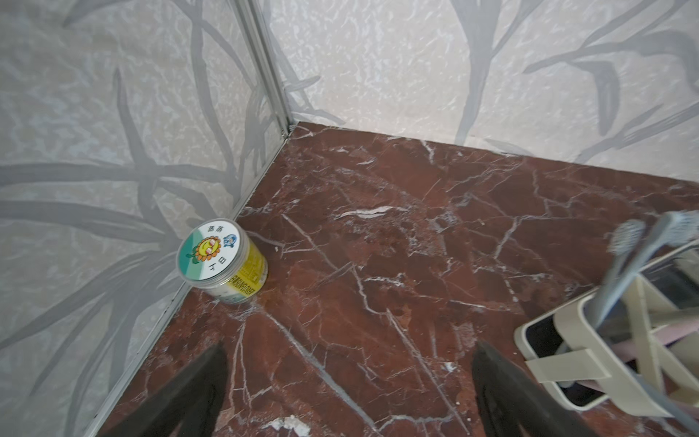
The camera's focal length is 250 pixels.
distance from fingertips to the sunflower-labelled can at pixel (222, 263) (centimeters): 24.2
